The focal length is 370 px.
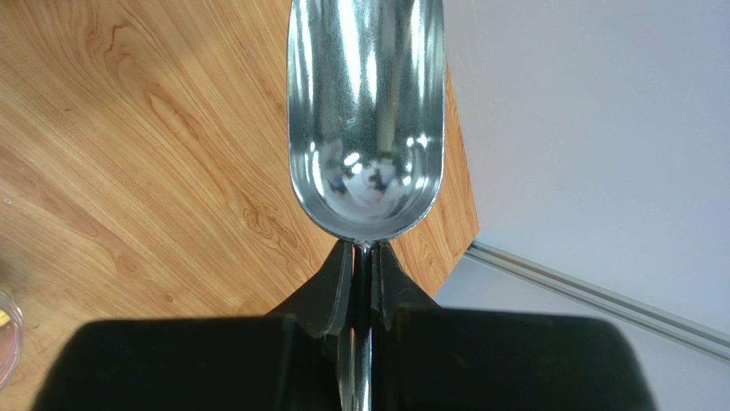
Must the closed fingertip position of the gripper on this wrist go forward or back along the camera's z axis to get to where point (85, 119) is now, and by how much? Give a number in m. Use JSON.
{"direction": "forward", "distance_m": 0.087}

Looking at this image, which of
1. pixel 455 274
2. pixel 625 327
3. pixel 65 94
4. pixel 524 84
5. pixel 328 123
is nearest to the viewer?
pixel 328 123

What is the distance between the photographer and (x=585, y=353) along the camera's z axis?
3.1 centimetres

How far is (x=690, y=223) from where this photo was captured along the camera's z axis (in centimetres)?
44.4

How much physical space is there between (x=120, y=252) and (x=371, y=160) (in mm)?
247

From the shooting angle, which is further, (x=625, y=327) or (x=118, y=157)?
(x=625, y=327)

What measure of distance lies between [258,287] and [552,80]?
409 millimetres

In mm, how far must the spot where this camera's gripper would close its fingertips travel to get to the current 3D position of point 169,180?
205

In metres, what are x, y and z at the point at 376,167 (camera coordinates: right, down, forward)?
(0.005, -0.012, 0.118)

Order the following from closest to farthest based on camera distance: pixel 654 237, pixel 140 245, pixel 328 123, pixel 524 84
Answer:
pixel 328 123, pixel 140 245, pixel 524 84, pixel 654 237

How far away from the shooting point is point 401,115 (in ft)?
0.38

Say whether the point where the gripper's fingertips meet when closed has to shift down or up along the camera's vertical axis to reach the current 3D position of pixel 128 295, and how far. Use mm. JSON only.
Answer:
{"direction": "down", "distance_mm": 55}

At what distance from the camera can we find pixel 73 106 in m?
0.23

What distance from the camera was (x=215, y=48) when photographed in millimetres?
283

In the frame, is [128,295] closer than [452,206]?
Yes

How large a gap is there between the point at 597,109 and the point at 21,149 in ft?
1.72

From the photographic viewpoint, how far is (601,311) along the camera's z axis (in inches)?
24.67

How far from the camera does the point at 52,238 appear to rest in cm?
24.2

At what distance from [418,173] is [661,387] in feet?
2.16

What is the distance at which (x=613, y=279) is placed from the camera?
1.980 feet

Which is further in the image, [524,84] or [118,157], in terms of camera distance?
[524,84]

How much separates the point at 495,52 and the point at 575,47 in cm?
9.3

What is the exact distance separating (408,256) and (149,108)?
41.9cm

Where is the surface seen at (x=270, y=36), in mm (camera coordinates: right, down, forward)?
(-77, -143, 313)

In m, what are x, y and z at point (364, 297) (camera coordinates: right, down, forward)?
(0.001, 0.027, 0.108)

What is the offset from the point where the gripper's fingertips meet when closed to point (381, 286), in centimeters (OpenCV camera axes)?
(0.6, 0.4, -5.7)

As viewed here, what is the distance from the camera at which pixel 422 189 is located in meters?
0.12
